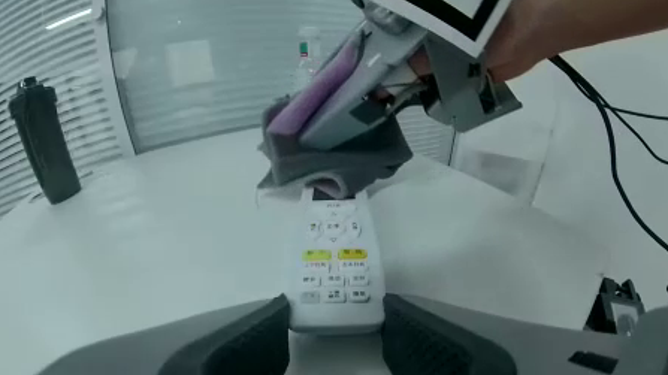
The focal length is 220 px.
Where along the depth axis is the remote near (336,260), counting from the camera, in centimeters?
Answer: Approximately 10.9 cm
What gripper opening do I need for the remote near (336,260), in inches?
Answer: Approximately 1.7 in
